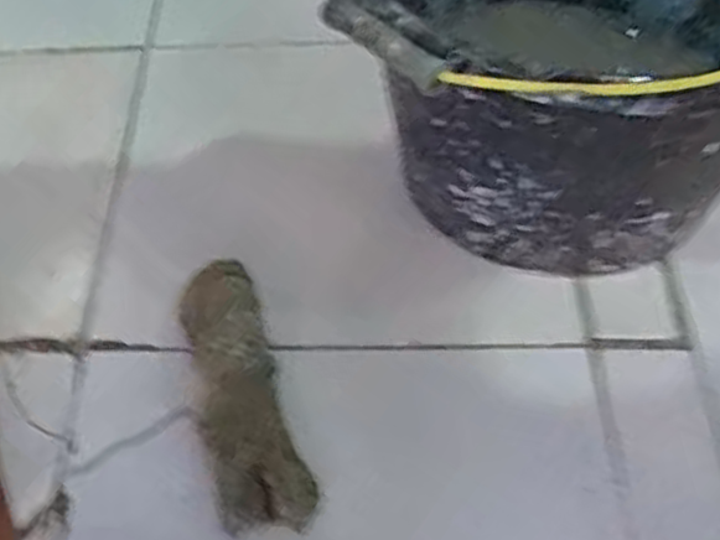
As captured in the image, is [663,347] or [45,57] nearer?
[663,347]

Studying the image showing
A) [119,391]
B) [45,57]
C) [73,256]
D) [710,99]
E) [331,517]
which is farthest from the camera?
[45,57]

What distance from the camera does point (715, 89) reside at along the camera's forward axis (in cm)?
40.1

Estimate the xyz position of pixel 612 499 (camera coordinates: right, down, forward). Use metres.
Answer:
(0.128, 0.118, 0.467)

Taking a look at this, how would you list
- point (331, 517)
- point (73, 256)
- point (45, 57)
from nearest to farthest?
1. point (331, 517)
2. point (73, 256)
3. point (45, 57)

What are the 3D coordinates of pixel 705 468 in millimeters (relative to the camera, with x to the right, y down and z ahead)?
(180, 104, 481)

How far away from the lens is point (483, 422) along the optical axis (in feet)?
1.626

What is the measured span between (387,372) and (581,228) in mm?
137

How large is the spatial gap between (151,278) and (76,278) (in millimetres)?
51

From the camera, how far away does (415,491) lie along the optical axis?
0.475m

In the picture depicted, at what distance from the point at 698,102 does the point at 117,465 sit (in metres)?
0.344

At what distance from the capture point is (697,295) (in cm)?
55.4

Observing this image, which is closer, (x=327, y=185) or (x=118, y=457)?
(x=118, y=457)

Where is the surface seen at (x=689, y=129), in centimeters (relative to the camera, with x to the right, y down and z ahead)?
(15.2, -6.5, 43.1)

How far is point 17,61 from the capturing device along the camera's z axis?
696 millimetres

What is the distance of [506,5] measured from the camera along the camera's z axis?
2.049 feet

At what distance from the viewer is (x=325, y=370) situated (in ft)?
1.697

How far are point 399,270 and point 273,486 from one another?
17.0 centimetres

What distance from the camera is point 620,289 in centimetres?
55.5

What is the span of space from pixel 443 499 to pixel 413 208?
20.0 centimetres

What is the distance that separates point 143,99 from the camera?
69.3 centimetres

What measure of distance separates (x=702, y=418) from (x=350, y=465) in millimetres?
194

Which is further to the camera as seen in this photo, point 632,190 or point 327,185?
point 327,185
